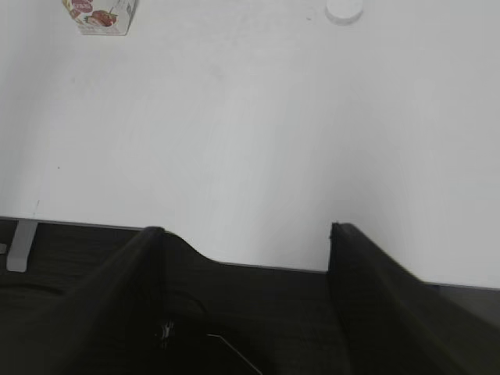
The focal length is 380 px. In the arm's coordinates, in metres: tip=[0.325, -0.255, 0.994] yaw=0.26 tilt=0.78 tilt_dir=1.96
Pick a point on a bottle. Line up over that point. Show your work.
Bottle: at (100, 18)
Spot straight below the gripper: (286, 304)
Offset right in the picture ≈ -0.173 m
Offset up in the picture ≈ 0.275 m
Picture right, in the arm's axes = (cos(yaw), sin(yaw)) = (cos(0.26), sin(0.26)) = (0.966, 0.257)
Picture up, in the arm's axes = (-sin(yaw), cos(yaw)) = (-0.257, 0.966)
Move = offset right × picture right + offset up × picture up = -0.173 × (0.966, 0.257) + 0.275 × (-0.257, 0.966) = (-0.238, 0.221) m
Target = tip + move = (0.325, -0.255) + (-0.238, 0.221) = (0.087, -0.034) m
Distance to move = √((-0.238)² + 0.221²) = 0.325 m
Lined up before the move (within 0.02 m)? 0.325 ≥ 0.02, so no
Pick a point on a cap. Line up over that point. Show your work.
Cap: at (344, 12)
Spot straight below the gripper: (286, 304)
Offset right in the picture ≈ 0.082 m
Offset up in the picture ≈ 0.282 m
Picture right, in the arm's axes = (cos(yaw), sin(yaw)) = (cos(0.26), sin(0.26)) = (0.966, 0.257)
Picture up, in the arm's axes = (-sin(yaw), cos(yaw)) = (-0.257, 0.966)
Move = offset right × picture right + offset up × picture up = 0.082 × (0.966, 0.257) + 0.282 × (-0.257, 0.966) = (0.007, 0.293) m
Target = tip + move = (0.325, -0.255) + (0.007, 0.293) = (0.332, 0.038) m
Distance to move = √(0.007² + 0.293²) = 0.293 m
Lined up before the move (within 0.02 m)? 0.293 ≥ 0.02, so no
